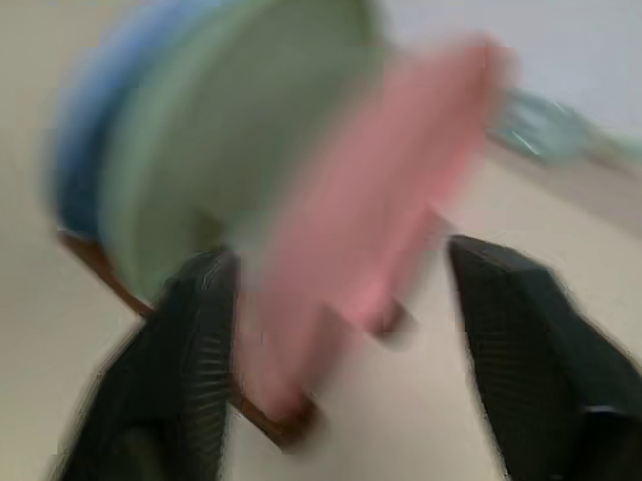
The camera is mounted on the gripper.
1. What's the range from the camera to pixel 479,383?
0.089 m
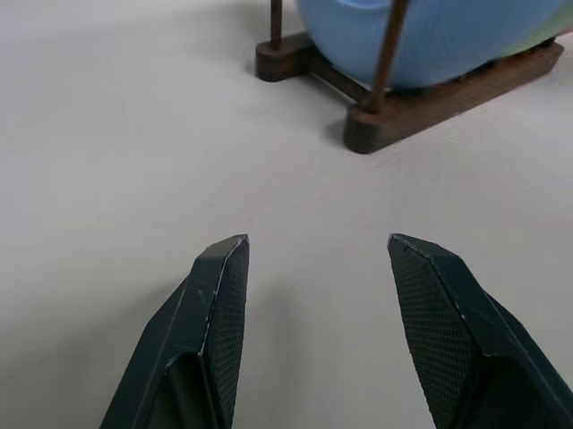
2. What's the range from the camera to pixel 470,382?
0.062 m
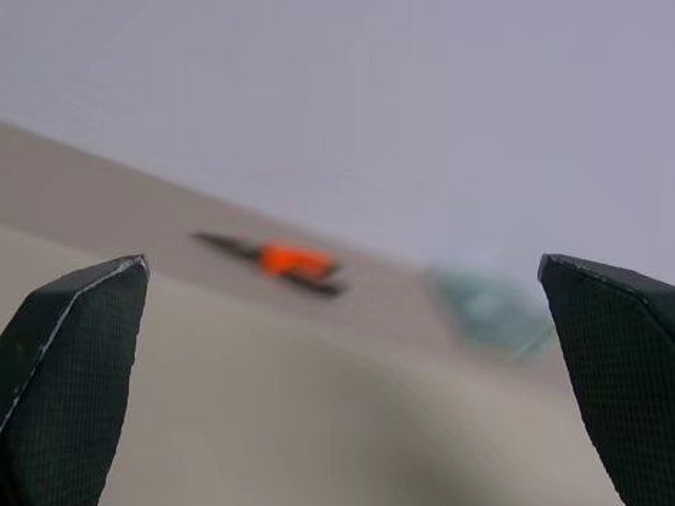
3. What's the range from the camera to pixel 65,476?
0.066 m
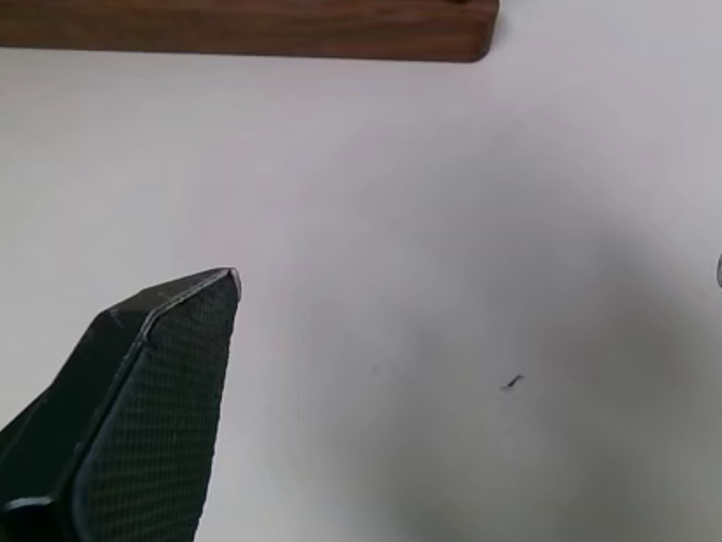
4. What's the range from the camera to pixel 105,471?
0.064 m
